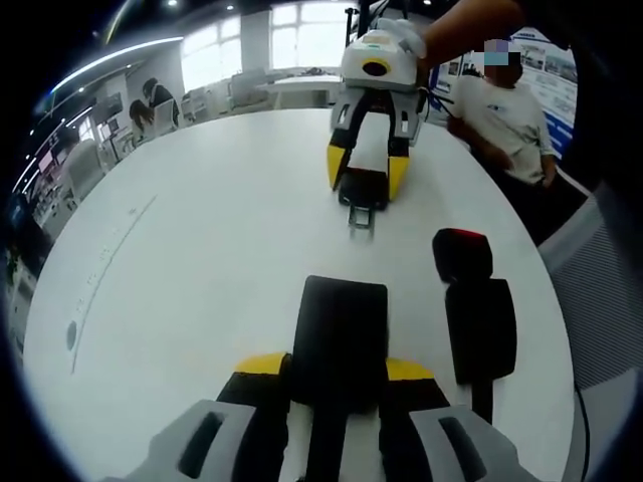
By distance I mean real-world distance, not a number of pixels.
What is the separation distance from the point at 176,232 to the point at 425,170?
0.342 meters

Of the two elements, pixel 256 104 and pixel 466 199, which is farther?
pixel 256 104

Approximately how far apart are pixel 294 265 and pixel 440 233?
0.126 m

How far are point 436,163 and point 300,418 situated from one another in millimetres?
383

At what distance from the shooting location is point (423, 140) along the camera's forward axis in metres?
0.376

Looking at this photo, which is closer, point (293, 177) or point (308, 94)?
point (293, 177)

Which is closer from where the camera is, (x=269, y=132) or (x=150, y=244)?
(x=150, y=244)

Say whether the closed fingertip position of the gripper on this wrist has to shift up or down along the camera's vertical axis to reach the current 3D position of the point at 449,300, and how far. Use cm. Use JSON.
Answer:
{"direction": "up", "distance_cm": 2.9}

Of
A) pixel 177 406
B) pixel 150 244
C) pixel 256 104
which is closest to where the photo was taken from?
pixel 177 406

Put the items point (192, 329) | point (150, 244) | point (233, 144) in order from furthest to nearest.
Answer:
point (233, 144) > point (150, 244) > point (192, 329)

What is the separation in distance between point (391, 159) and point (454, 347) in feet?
0.605

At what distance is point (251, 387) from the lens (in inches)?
2.91

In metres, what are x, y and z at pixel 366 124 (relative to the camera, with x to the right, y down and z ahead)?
(0.082, -0.311, 0.413)

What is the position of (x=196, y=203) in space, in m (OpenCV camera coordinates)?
(-0.165, -0.070, 0.219)

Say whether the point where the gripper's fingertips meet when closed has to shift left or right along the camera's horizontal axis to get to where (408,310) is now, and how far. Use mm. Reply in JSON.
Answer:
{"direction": "right", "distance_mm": 53}

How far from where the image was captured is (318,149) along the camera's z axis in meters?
0.305

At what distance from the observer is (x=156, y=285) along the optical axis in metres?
0.147

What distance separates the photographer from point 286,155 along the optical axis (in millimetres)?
292

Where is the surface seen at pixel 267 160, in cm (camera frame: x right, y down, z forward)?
(-9.3, -14.8, 28.2)

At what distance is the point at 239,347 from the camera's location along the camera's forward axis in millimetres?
124

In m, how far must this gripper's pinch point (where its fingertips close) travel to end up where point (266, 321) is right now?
0.054

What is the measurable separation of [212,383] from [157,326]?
0.232 ft

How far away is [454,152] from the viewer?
35.5cm

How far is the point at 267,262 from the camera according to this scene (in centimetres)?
16.8

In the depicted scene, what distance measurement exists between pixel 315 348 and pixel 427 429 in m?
0.065

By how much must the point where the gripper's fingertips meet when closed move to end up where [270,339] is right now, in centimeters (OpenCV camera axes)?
(-4.3, -0.6, 1.4)

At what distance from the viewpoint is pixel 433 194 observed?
0.787 feet
